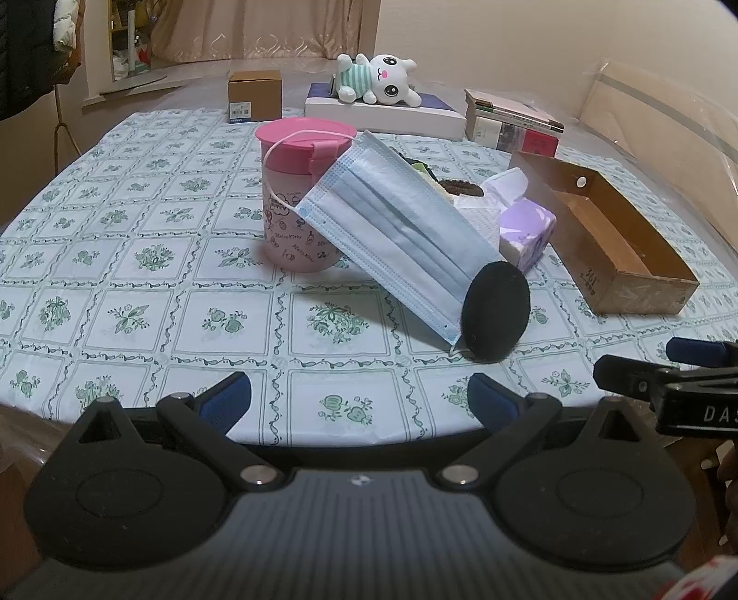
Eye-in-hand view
[request] Is the box at (254, 92)'s pixel x-coordinate less than half the image width?
[reply] Yes
[request] Would the blue face mask need a longer hook than the white plush bunny to pull it in to the camera?
[reply] No
[request] With a depth crop keeping only points closer than some threshold, which of the white plush bunny or the pink cup could be kept while the other is removed?
[reply] The pink cup
